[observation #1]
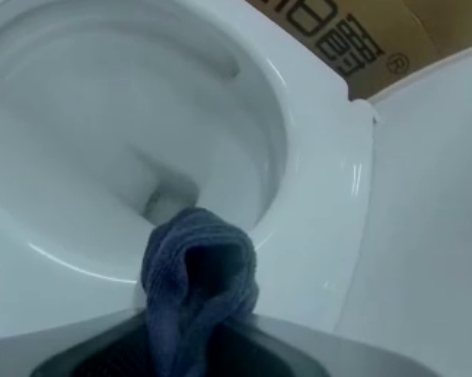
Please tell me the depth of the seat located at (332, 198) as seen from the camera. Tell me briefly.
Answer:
Roughly 0.204 m.
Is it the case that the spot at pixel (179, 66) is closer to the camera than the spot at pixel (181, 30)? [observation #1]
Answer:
no
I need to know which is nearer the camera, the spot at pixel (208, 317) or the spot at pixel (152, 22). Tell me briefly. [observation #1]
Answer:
Going with the spot at pixel (208, 317).
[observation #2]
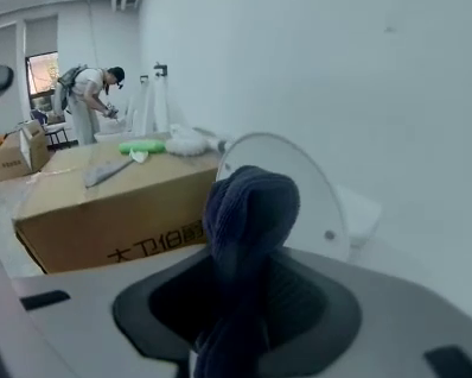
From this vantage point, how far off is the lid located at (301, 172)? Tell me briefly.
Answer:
Around 0.232 m.
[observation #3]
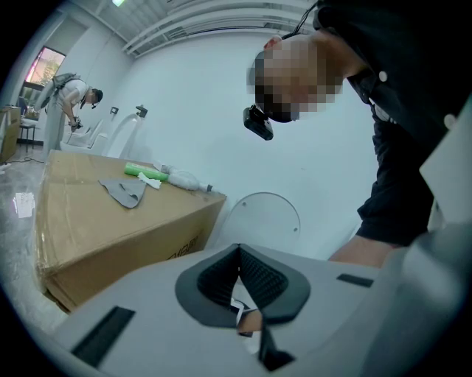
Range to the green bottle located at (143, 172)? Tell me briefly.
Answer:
0.423 m from the camera.
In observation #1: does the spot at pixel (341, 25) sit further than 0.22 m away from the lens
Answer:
yes
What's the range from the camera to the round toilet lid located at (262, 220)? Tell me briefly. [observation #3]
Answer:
About 0.489 m.
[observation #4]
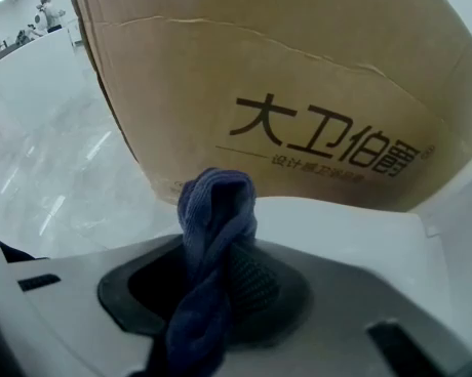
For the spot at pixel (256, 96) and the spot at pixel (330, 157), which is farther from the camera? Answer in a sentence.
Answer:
That's the spot at pixel (330, 157).
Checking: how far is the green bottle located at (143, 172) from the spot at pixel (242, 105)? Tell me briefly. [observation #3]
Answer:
Looks like 0.774 m.
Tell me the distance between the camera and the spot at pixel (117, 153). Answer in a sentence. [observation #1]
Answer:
Its depth is about 0.311 m.
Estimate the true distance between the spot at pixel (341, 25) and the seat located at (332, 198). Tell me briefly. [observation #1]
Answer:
Roughly 0.263 m.
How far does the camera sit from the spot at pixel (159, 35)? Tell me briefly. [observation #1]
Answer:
Roughly 0.245 m from the viewpoint.
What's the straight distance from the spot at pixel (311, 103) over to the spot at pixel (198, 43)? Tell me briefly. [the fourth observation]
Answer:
About 0.150 m apart.
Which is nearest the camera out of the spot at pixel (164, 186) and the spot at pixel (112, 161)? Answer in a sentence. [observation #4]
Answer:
The spot at pixel (164, 186) is nearer.
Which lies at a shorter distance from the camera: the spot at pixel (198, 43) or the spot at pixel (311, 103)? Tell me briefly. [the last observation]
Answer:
Going with the spot at pixel (198, 43).
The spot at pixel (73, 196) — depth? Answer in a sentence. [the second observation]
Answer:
The camera is 0.401 m from the spot at pixel (73, 196).
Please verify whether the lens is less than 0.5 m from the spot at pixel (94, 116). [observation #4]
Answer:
no
